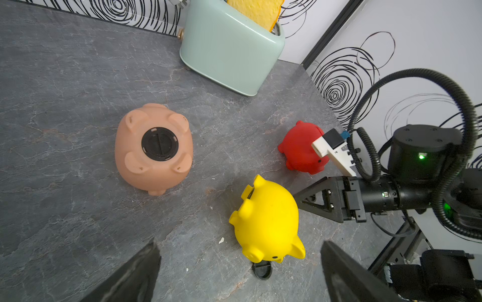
With one ping from a sonar on the camera, would it pick up the echo off the red piggy bank at column 303, row 160 before the one off the black cap at column 159, row 143?
Answer: no
If a grayscale depth render shows close things white and distant things black, which would be whiter, the black cap at column 159, row 143 or the mint-green toaster at column 230, row 49?
Answer: the black cap
A point further along the ray from the red piggy bank at column 303, row 160 past the mint-green toaster at column 230, row 49 lies on which side of the mint-green toaster at column 230, row 49, right or left?
Answer: left
Is the x-value of the red piggy bank at column 303, row 160 larger than that of the mint-green toaster at column 230, row 49 in the image?
Answer: yes
Does dragging the black cap at column 159, row 143 leftward take it away from the middle of the image?
Answer: yes
